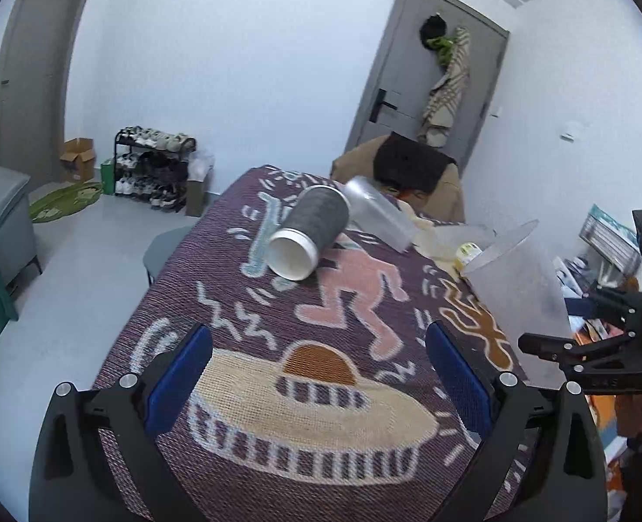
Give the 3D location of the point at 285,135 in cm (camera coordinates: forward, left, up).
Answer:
(163.1, 23.3, 82.7)

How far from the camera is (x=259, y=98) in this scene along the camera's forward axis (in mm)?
1476

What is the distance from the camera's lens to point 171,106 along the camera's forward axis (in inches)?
56.95

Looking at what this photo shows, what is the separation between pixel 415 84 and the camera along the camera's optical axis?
1.40 metres

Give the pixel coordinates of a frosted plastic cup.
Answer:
[518,301]

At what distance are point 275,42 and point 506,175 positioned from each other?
165.0 centimetres

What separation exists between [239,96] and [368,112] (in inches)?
33.55

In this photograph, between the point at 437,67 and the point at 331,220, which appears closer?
the point at 331,220

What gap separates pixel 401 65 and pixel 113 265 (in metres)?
2.10

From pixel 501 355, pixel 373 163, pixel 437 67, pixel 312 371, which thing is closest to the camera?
pixel 312 371

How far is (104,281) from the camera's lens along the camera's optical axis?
3.411 ft

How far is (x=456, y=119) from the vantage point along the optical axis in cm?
150.7

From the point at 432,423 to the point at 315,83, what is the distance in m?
1.77

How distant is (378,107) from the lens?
1511 millimetres

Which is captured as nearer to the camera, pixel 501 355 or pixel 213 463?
pixel 213 463

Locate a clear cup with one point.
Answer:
(378, 219)

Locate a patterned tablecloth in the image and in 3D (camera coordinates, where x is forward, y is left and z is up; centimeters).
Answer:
(317, 406), at (20.0, 0.2, -12.1)

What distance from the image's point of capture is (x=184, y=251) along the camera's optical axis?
272mm

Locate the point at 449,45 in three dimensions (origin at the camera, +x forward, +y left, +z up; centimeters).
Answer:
(113.6, -82.4, 134.9)

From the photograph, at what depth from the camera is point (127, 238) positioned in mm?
1338

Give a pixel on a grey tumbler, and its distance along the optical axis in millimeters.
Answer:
[309,234], 307 millimeters
